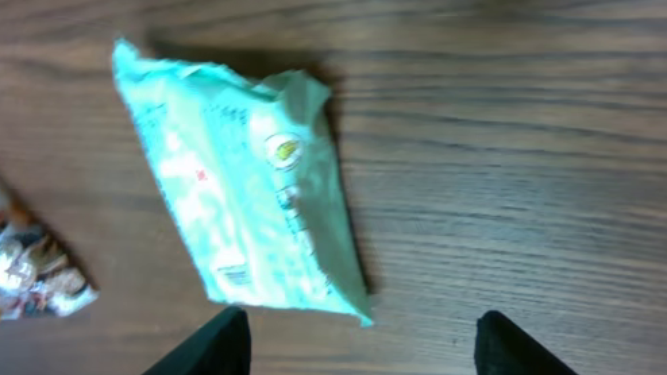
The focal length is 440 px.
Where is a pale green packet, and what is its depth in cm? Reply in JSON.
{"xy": [231, 130], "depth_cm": 13.5}
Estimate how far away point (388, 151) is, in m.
0.164
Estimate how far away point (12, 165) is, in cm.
21.9
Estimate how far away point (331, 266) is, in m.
0.170
